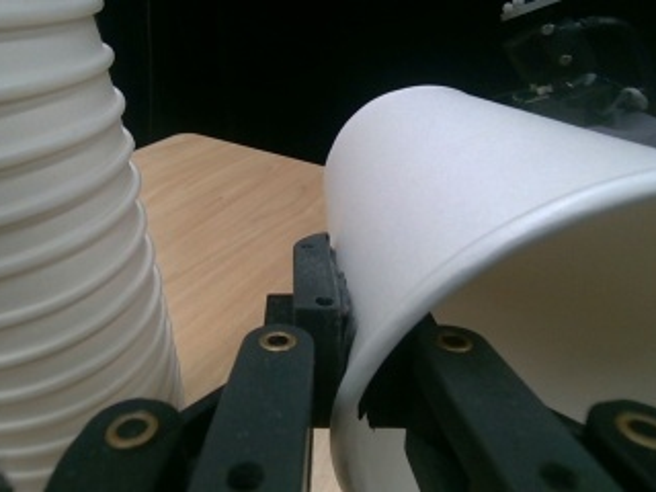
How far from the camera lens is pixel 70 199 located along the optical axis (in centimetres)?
11.2

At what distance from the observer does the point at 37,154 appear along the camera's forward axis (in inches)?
3.99

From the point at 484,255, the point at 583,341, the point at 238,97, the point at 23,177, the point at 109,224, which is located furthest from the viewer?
the point at 238,97

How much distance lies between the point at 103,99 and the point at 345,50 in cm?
105.3

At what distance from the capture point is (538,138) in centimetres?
8.3

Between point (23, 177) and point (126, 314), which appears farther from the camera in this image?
point (126, 314)

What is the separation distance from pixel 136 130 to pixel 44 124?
1487 mm

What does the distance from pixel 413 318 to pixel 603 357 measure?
0.107 m

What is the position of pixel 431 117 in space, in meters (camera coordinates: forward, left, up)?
(0.123, -0.028, 0.035)

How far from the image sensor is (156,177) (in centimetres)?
50.4

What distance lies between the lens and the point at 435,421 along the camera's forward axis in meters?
0.071

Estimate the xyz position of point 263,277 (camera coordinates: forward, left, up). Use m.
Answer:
(0.360, 0.053, -0.026)

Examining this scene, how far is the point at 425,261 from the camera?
0.071 meters

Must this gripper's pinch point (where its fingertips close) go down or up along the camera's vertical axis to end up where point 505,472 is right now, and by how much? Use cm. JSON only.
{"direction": "down", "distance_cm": 1.7}

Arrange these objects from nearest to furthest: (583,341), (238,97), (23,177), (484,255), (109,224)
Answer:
(484,255) → (23,177) → (109,224) → (583,341) → (238,97)

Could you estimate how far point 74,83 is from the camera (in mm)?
106

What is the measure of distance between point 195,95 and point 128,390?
1.386 m

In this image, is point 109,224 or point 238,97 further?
point 238,97

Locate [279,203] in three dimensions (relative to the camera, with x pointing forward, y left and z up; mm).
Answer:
(469, 52, 44)

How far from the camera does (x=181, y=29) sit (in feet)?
4.189

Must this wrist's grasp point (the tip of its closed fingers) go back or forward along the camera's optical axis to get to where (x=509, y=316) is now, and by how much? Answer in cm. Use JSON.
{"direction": "forward", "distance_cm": 5.5}

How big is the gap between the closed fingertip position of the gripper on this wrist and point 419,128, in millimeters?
45

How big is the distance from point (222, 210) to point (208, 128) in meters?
1.099

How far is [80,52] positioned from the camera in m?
0.108

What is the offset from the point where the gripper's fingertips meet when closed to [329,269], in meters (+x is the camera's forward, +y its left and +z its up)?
(-0.020, 0.000, 0.003)

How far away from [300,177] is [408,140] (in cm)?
42.0

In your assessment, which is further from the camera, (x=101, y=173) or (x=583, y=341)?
(x=583, y=341)
